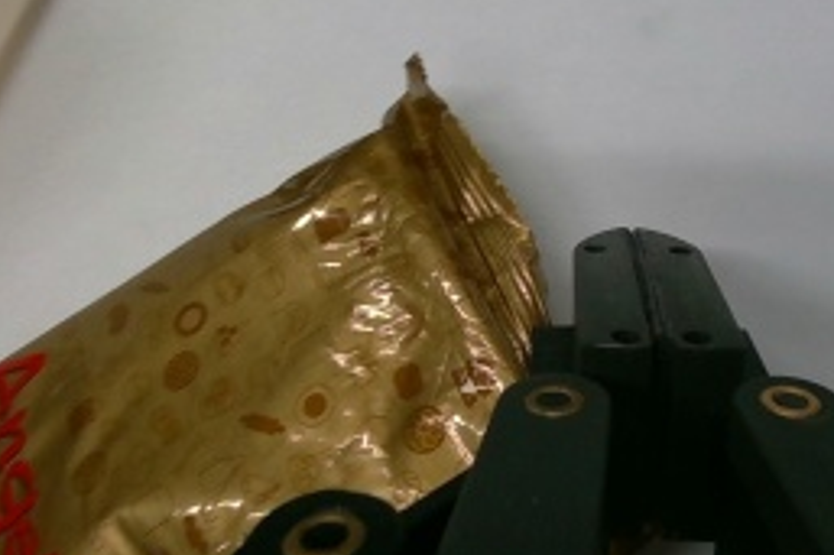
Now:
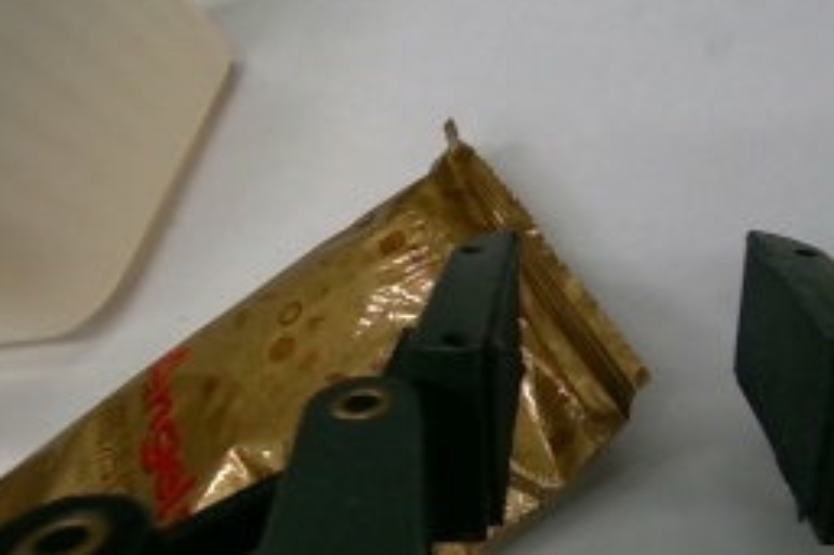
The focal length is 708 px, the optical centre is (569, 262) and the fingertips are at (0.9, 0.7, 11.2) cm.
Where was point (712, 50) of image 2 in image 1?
[642, 26]
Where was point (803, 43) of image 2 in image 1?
[750, 30]
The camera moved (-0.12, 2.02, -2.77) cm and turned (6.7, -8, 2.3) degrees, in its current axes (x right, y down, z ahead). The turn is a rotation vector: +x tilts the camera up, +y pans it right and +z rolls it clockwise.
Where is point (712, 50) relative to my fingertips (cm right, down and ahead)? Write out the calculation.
Same point in image 1: (642, 26)
Lens distortion: small
Without the rotation = (642, 26) rotated by (-6.7, 8, -2.3) degrees = (732, 106)
Shift in y = 106 - 50 = 56 px
Pixels from centre = 106 - 262 = -156 px
Depth = (focal length * move down - pixels from centre * move ahead) / shift = (708 * 2.02 - (-156) * (-2.77)) / 56 = (1430.16 - 432.12) / 56 = 998.04 / 56 = 17.8 cm
Right of the camera = (x - centre x) * depth / focal length = (712 - 569) * 17.8 / 708 = 3.6 cm
Down from the camera = (y - centre y) * depth / focal length = (50 - 262) * 17.8 / 708 = -5.3 cm
Offset = (right, down, depth) - fingertips = (3.6, -5.3, 17.8) - (0.9, 0.7, 11.2) = (2.7, -6.0, 6.6) cm
Between the fingers? no
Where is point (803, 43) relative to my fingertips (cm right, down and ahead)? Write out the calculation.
Same point in image 1: (750, 30)
Lens distortion: small
Without the rotation = (750, 30) rotated by (-6.7, 8, -2.3) degrees = (844, 101)
Shift in y = 101 - 43 = 58 px
Pixels from centre = 101 - 262 = -161 px
Depth = (focal length * move down - pixels from centre * move ahead) / shift = (708 * 2.02 - (-161) * (-2.77)) / 58 = (1430.16 - 445.97) / 58 = 984.19 / 58 = 17.0 cm
Right of the camera = (x - centre x) * depth / focal length = (803 - 569) * 17.0 / 708 = 5.6 cm
Down from the camera = (y - centre y) * depth / focal length = (43 - 262) * 17.0 / 708 = -5.3 cm
Offset = (right, down, depth) - fingertips = (5.6, -5.3, 17.0) - (0.9, 0.7, 11.2) = (4.7, -6.0, 5.8) cm
Between the fingers? no
